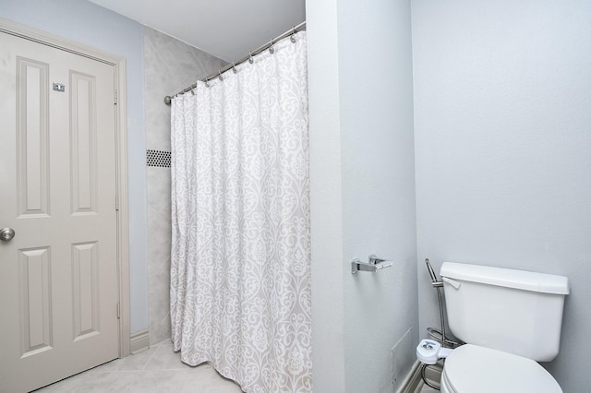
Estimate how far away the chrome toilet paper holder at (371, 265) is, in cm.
99.7
